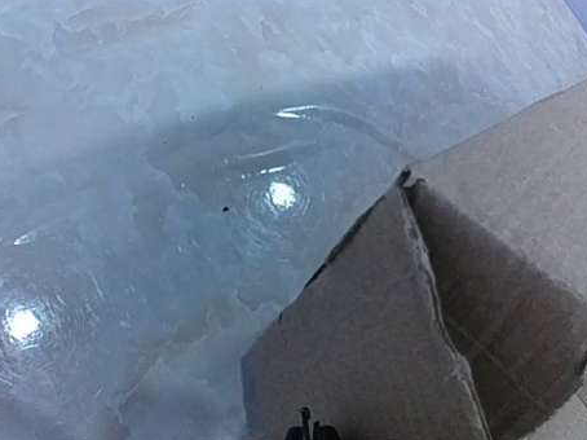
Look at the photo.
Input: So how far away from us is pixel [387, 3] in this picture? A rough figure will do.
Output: 296 mm.
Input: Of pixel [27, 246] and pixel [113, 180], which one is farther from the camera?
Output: Pixel [113, 180].
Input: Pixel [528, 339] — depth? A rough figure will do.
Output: 68 mm.
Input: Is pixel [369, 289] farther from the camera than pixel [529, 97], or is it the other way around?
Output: Pixel [529, 97].
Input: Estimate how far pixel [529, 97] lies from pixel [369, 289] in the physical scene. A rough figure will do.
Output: 336 mm.
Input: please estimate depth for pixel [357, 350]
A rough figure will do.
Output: 95 mm.
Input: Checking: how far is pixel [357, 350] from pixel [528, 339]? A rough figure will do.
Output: 38 mm.
